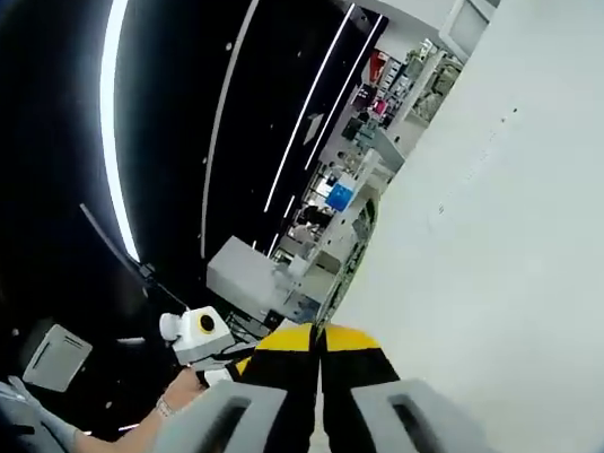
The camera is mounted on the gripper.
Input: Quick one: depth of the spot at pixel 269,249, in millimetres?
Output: around 5794 mm
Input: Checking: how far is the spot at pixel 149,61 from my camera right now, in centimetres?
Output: around 133.0 cm
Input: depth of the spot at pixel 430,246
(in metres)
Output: around 0.351 m
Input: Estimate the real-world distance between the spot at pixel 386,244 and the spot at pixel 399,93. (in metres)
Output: around 4.736 m
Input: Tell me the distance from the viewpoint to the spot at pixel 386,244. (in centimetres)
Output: around 59.5 cm
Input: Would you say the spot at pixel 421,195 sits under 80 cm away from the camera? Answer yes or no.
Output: yes
